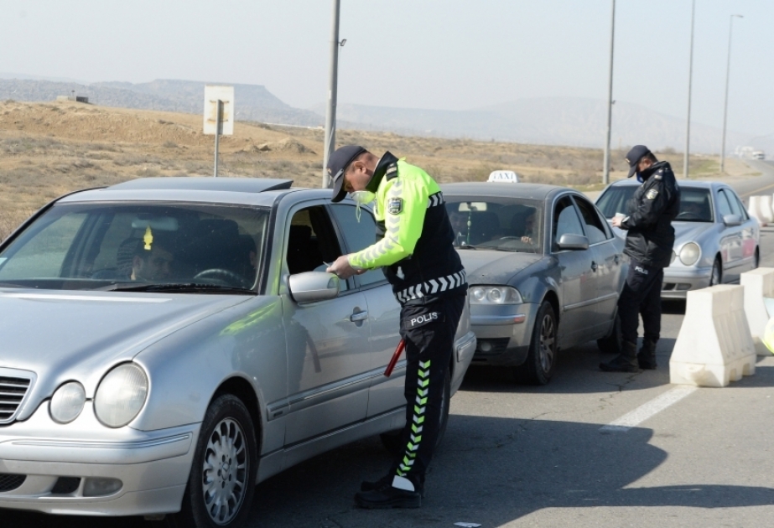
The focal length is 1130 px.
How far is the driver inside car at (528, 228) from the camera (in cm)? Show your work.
Opposite edges: (530, 207), (526, 243)
True size ≈ 32.5 cm
Size in the image = √((530 - 526)² + (243 - 207)²) = 36 px
Distance from the camera = focal length × true size / size in the image = 1130 × 32.5 / 36 = 1020.1 cm
